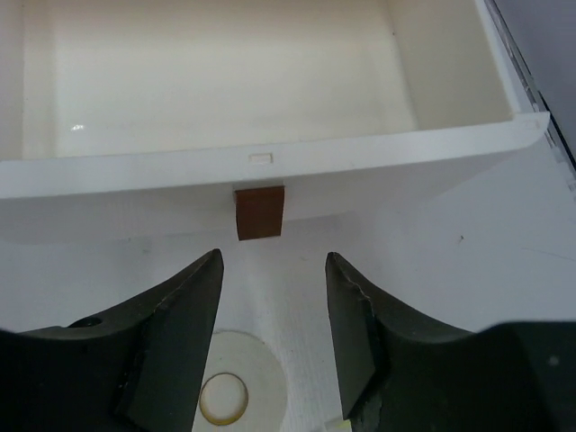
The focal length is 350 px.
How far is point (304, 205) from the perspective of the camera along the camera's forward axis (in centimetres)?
17.4

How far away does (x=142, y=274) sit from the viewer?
1.068 feet

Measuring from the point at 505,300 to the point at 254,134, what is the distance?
0.337m

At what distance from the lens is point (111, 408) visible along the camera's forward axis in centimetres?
6.4

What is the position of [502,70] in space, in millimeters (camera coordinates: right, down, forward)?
(99, -70, 162)

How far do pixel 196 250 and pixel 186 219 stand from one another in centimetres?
18.4

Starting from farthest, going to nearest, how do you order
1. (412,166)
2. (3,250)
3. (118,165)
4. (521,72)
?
(521,72) → (3,250) → (412,166) → (118,165)

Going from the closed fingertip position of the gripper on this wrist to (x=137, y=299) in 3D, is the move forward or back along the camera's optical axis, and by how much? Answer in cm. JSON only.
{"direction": "back", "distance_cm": 5.6}

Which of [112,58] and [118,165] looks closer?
[118,165]

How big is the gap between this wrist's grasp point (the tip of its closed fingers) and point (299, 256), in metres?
0.205

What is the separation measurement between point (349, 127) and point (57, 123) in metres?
0.162

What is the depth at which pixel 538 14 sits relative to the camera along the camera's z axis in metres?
0.471

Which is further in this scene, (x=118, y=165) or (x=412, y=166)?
(x=412, y=166)

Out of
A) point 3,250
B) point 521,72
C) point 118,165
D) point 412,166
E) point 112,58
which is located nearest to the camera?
point 118,165

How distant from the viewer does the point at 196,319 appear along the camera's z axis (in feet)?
0.361

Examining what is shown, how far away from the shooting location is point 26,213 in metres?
0.128

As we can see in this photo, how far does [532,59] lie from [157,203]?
22.62 inches

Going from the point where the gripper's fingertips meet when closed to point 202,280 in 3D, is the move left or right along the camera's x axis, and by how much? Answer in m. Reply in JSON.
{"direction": "left", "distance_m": 0.022}

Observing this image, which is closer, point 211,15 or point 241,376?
point 211,15

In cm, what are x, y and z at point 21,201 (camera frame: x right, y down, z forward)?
(-9.0, -0.7, 11.7)

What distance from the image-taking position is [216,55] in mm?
204

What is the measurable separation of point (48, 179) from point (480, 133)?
0.167 metres

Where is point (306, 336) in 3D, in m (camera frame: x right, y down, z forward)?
(0.017, 0.109, 0.333)

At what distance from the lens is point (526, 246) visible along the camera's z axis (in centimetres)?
39.9

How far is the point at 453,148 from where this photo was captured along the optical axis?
0.146 m

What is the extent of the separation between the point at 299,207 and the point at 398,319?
0.102 metres

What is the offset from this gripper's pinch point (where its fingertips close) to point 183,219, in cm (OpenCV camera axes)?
(-4.2, -1.8, 1.2)
